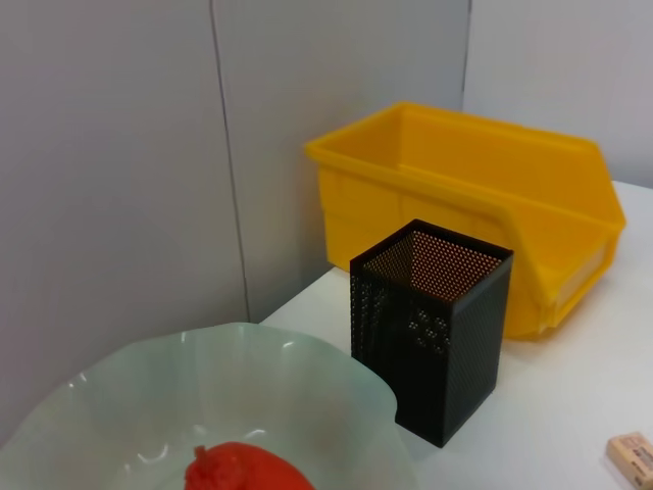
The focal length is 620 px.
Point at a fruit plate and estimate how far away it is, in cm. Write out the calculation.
Location: (120, 428)
Endpoints: (38, 406), (395, 406)
Apparent size = 395 − 38 = 357 px
Physical size ≈ 19.5 cm
Depth = focal length × physical size ÷ apparent size = 620 × 19.5 ÷ 357 = 33.9 cm
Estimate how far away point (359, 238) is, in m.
0.517
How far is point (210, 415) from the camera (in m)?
0.397
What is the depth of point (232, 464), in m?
0.293
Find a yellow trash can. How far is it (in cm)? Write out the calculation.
Location: (529, 191)
Endpoints: (321, 190), (613, 252)
Apparent size = √((613 − 321)² + (252 − 190)²) = 299 px
Physical size ≈ 23.6 cm
Depth = focal length × physical size ÷ apparent size = 620 × 23.6 ÷ 299 = 48.9 cm
